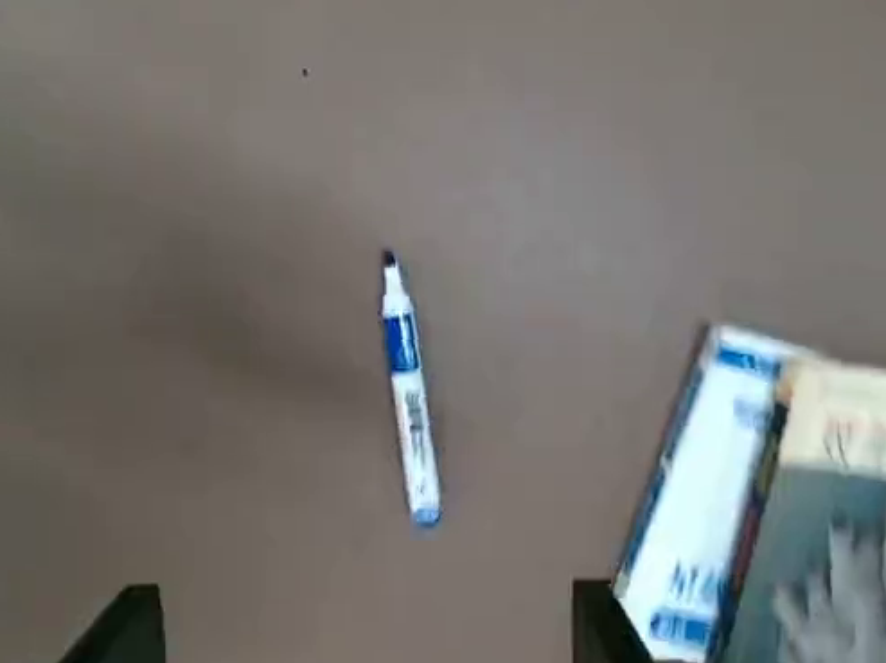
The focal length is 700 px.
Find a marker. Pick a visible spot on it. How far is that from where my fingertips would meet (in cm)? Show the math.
Where the fingertips would meet: at (374, 586), depth ≈ 15.6 cm
Marker: at (419, 469), depth ≈ 34.0 cm
Forward = object depth - fingertip depth = 34.0 - 15.6 = 18.4 cm
Right of the fingertips ≈ 1.2 cm
Down from the fingertips ≈ 0.7 cm
Straight-line distance = √(forward² + right² + down²) = √(18.4² + 1.2² + 0.7²) = 18.5 cm
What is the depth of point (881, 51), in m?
0.33
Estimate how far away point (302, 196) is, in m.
0.33
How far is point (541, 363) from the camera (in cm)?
34.5
